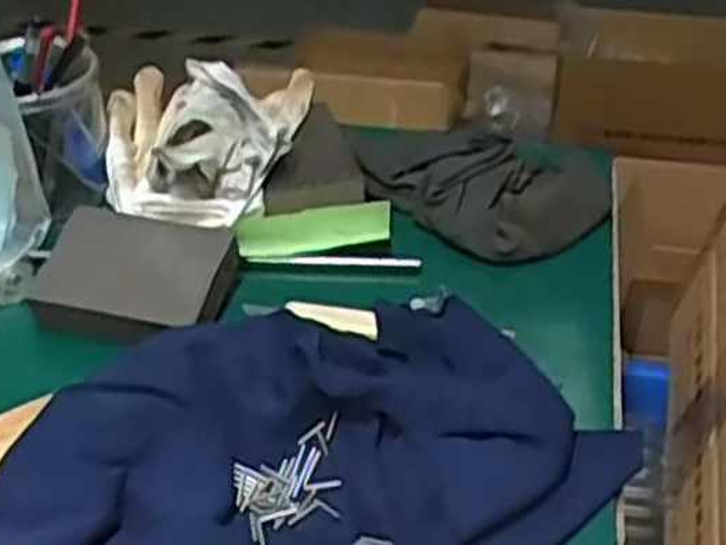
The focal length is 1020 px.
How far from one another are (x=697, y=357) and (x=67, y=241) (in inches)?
17.94

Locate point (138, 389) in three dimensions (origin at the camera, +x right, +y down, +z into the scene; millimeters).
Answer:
(-103, 54, 466)

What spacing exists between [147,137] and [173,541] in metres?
0.317

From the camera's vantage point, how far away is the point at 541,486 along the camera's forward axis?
1.509 ft

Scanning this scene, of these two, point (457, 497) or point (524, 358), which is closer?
point (457, 497)

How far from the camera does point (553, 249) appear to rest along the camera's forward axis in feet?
2.010

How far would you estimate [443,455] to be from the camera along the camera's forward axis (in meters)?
0.462

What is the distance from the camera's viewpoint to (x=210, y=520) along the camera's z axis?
43.2 centimetres

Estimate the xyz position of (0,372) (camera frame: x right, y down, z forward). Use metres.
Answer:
(-0.208, 0.058, 0.579)

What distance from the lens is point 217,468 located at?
45.4 cm

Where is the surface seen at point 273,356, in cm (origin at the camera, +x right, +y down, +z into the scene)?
(-4.4, 4.1, 49.3)

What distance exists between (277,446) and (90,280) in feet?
0.537

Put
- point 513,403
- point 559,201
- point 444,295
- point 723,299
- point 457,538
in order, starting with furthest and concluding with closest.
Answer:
1. point 723,299
2. point 559,201
3. point 444,295
4. point 513,403
5. point 457,538

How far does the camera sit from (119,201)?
0.631m

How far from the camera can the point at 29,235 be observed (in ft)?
1.928

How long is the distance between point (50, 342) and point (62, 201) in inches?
4.35

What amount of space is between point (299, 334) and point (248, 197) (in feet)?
0.417

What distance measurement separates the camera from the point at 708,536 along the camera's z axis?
659 mm

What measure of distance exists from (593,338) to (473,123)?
1328 millimetres

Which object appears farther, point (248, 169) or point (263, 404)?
point (248, 169)

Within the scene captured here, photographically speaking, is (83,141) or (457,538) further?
(83,141)

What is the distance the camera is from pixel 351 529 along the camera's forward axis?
0.442 m

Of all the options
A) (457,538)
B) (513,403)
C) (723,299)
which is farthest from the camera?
(723,299)
